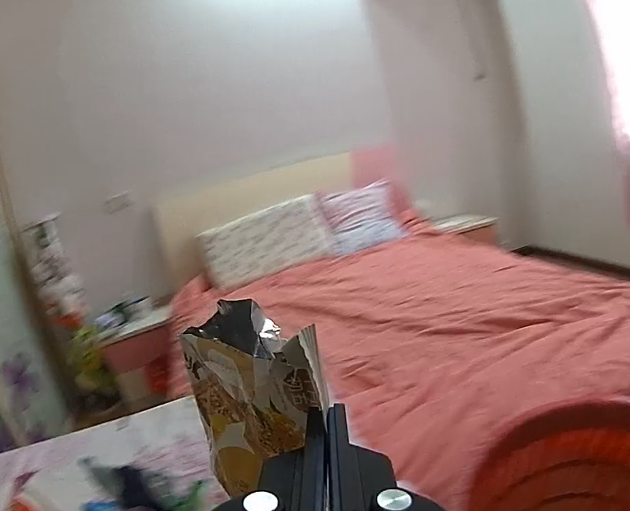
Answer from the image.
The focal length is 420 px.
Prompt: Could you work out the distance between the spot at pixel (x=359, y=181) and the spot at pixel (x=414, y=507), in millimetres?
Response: I'd say 2388 mm.

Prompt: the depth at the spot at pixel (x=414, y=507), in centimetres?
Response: Its depth is about 6.7 cm.

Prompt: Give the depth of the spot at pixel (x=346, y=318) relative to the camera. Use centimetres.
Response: 136.7 cm from the camera.

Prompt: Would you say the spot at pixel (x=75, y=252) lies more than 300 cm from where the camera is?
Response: No

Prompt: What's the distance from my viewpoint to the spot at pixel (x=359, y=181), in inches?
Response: Depth: 94.3 in.

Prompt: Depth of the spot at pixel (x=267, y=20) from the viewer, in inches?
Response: I'd say 87.4 in.

